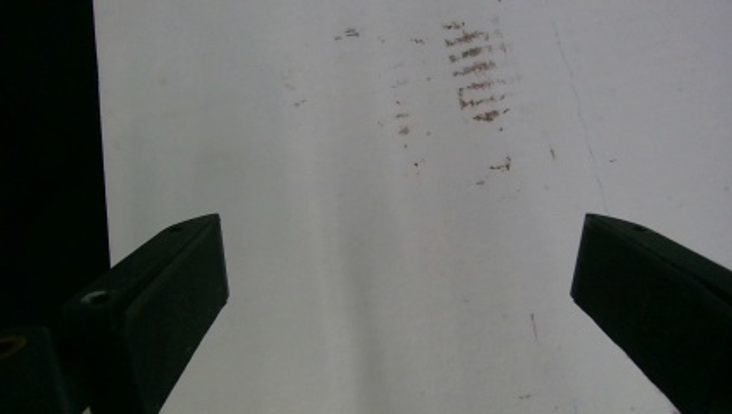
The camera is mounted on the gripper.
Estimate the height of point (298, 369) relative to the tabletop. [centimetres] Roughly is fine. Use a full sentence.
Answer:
Measured up from the tabletop, point (298, 369) is at 0 centimeters.
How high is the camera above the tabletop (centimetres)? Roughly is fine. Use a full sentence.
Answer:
The camera is 22 centimeters above the tabletop.
